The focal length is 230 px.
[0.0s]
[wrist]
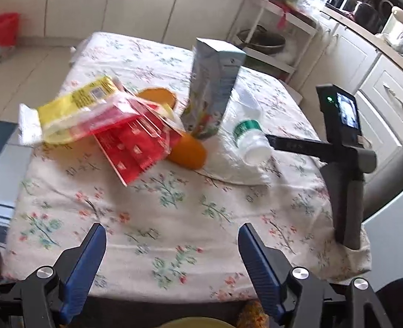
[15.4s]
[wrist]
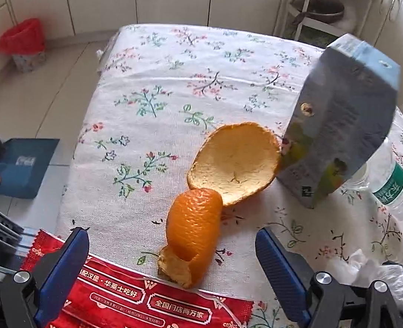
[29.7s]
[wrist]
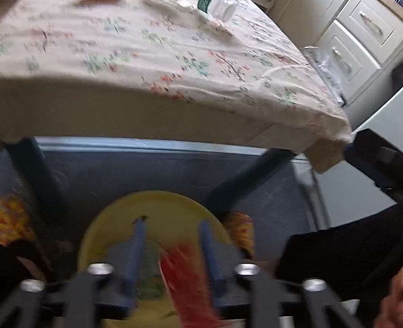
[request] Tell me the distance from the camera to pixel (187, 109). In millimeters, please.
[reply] about 198 mm
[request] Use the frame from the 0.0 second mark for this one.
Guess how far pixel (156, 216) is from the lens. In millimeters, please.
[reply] about 205 mm
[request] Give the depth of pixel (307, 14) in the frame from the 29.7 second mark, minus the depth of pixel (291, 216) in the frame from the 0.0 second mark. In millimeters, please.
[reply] 589 mm
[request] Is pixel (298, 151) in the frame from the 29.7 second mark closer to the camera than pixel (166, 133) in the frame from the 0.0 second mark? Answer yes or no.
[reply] no
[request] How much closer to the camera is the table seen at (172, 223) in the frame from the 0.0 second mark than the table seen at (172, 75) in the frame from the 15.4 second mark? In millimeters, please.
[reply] 34 mm
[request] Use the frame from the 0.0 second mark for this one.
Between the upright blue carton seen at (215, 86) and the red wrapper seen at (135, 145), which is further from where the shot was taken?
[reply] the upright blue carton
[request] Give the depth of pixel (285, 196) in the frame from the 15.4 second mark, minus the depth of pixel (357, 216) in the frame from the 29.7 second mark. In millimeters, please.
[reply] -411 mm
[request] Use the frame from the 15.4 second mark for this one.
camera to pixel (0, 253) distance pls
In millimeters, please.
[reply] about 408 mm
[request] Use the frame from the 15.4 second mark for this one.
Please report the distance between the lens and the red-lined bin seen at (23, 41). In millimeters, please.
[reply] about 732 mm
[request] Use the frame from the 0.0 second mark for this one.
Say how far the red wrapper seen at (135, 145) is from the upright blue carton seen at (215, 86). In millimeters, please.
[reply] about 112 mm
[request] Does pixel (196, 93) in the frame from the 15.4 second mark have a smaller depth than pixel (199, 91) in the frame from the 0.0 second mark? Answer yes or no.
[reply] yes
